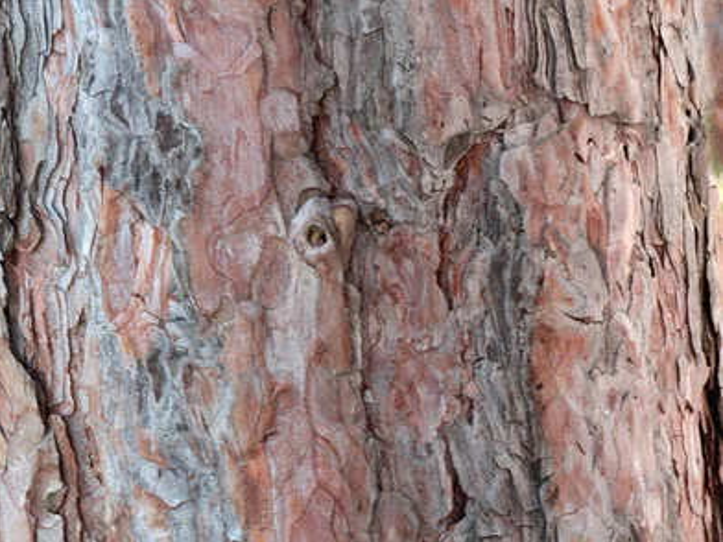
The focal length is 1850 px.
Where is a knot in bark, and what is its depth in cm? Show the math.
Location: (323, 227)
Edges: (323, 260), (325, 196)
Size in the image = √((325 − 323)² + (260 − 196)²) = 64 px
Real size ≈ 3.1 cm
Distance from the camera = focal length × real size ÷ size in the image = 1850 × 3.1 ÷ 64 = 89.6 cm
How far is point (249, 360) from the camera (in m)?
0.890
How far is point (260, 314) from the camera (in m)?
0.889
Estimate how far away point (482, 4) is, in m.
0.896
